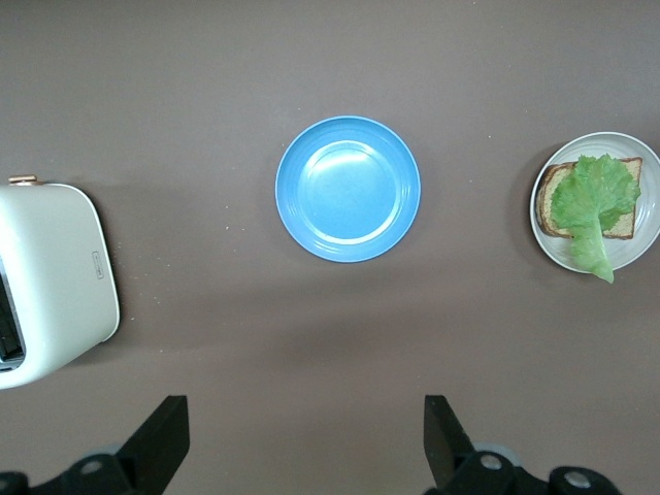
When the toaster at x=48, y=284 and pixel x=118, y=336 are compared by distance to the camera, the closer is the toaster at x=48, y=284.
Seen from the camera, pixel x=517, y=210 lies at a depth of 57.9 cm.
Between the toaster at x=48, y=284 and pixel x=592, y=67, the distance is 74.5 cm.
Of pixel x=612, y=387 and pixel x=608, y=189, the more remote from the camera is pixel x=612, y=387.
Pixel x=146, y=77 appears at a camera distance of 54.1 cm.
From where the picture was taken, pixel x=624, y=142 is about 55.4 cm away.
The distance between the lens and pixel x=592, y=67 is 55.0 cm.
